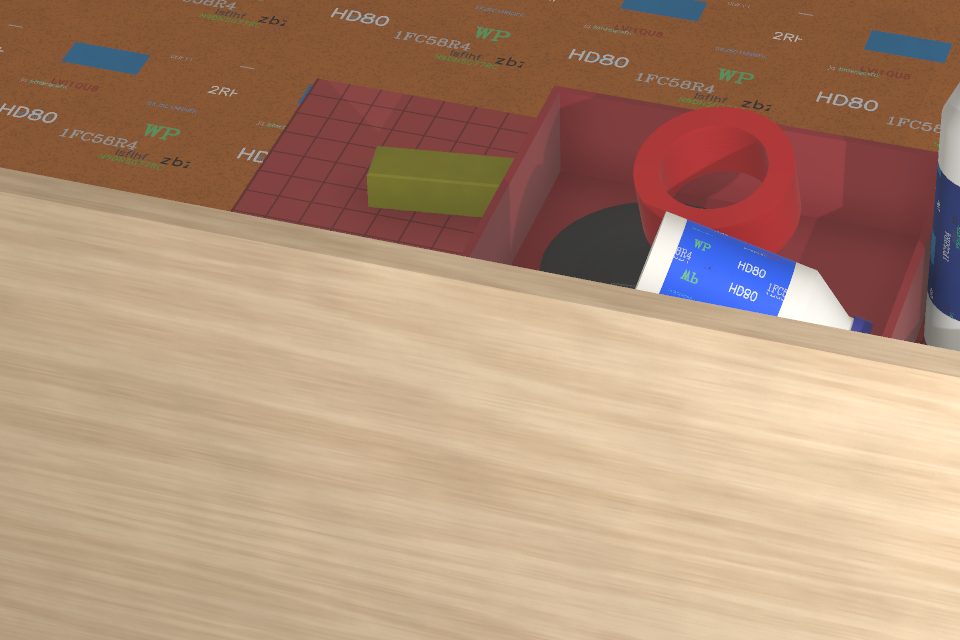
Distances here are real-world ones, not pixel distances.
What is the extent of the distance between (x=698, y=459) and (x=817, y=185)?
688mm

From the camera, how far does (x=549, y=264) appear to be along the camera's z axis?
2348mm

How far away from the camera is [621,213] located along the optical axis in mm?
2393

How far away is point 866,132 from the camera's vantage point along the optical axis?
4.085 meters

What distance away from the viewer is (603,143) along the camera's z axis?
243.1cm

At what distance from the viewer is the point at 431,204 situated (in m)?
2.422

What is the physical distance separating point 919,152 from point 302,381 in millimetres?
700

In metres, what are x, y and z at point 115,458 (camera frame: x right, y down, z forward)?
(-0.207, 0.079, 1.883)

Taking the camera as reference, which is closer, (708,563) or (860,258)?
(708,563)

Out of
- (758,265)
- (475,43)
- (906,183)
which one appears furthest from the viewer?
(475,43)

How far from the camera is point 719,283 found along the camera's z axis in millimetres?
2199

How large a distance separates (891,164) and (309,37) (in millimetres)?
1998

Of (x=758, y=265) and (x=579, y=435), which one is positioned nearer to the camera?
(x=579, y=435)

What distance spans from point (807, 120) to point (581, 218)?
176.1cm

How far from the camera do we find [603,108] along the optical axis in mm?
2412

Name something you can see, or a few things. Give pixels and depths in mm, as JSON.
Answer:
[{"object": "block", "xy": [434, 181], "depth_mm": 2408}]

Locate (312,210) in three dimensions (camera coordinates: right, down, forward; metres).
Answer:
(-0.123, -0.080, 2.434)

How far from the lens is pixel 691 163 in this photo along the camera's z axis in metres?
2.328
